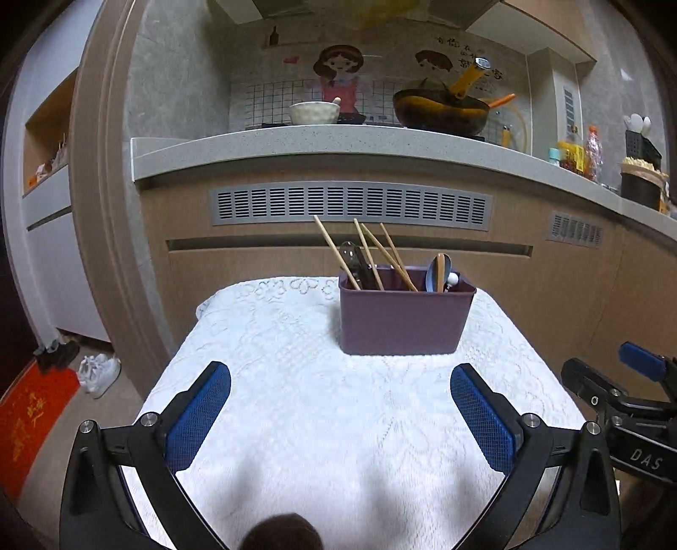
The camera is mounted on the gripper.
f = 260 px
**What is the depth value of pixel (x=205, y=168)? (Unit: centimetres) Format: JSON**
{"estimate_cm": 45.0}

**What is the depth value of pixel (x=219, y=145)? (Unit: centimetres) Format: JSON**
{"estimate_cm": 40.8}

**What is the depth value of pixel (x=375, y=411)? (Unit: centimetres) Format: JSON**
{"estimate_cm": 27.8}

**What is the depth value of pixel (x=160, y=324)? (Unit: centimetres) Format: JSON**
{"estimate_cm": 57.4}

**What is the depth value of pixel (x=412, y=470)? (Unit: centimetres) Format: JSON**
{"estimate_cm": 20.5}

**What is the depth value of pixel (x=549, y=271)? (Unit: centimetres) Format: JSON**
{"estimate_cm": 53.8}

